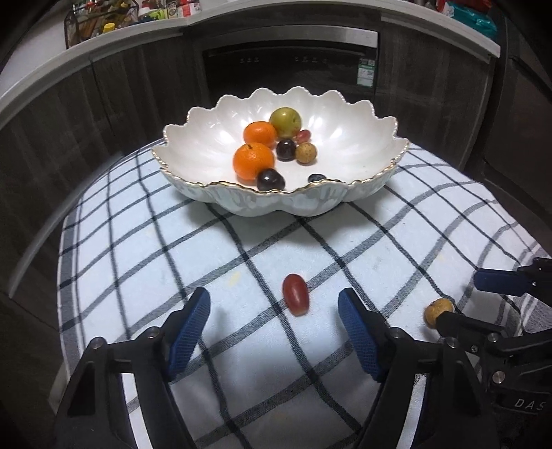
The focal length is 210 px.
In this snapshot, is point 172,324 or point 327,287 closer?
point 172,324

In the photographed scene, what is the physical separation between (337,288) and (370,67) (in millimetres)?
570

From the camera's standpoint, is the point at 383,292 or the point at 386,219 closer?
the point at 383,292

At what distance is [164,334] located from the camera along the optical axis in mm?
69

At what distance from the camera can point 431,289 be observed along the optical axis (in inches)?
5.39

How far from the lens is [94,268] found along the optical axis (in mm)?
165

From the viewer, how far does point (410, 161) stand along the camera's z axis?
9.99 inches

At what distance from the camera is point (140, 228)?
0.199 m

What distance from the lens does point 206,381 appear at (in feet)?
0.358

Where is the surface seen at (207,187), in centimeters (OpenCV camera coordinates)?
(-4.4, -3.2, 13.4)

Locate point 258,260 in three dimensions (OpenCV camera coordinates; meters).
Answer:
(-0.012, 0.020, 0.172)

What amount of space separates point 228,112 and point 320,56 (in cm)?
38.4

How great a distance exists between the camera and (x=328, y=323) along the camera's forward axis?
13.3 centimetres

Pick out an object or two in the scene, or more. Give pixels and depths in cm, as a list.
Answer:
- red grape tomato (295, 298): 13.5 cm
- white scalloped bowl (214, 165): 25.3 cm
- oven (293, 65): 47.4 cm
- checked cloth (145, 249): 18.1 cm

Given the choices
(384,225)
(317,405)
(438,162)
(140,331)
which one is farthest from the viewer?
(438,162)

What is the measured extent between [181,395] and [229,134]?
0.316 m

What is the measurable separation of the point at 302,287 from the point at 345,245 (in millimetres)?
61

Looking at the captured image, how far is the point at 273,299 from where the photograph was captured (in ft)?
0.489
